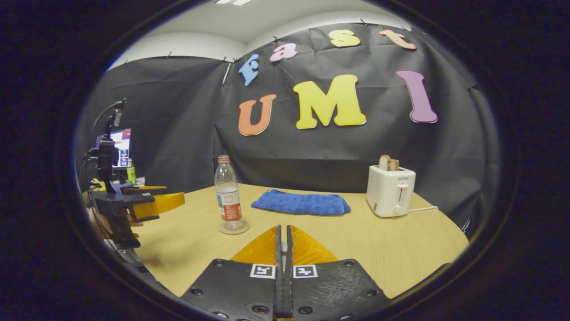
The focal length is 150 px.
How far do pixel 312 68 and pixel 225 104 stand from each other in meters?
0.856

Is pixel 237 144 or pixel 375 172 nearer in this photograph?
pixel 375 172

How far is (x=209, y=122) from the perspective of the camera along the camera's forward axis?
3.849 ft

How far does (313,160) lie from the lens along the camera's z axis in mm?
746

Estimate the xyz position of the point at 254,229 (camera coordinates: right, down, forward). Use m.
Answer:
(-0.076, 0.172, 0.373)

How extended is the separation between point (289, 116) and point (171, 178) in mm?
1073

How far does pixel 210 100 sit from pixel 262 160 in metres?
0.930

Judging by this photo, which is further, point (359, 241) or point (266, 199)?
point (266, 199)

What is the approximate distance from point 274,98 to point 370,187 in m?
0.831

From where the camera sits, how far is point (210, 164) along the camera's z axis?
4.085ft

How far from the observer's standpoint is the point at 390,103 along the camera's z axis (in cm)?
44.9

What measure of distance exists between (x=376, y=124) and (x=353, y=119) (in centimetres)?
11.1

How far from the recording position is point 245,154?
3.416 ft

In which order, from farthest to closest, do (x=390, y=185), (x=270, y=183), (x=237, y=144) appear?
(x=237, y=144), (x=270, y=183), (x=390, y=185)

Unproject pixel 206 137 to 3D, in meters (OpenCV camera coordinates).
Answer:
(-0.697, -0.390, 1.177)

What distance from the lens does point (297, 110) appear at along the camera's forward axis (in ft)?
2.521

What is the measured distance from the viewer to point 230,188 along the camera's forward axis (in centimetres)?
34.2

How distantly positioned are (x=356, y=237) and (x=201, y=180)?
1294 millimetres

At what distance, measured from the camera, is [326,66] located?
596mm

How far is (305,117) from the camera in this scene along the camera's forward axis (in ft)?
2.436

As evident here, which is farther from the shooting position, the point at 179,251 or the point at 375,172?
the point at 375,172

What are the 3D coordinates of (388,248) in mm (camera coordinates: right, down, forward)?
(234, 187, 217)

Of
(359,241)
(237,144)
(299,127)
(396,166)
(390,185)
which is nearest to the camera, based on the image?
(359,241)
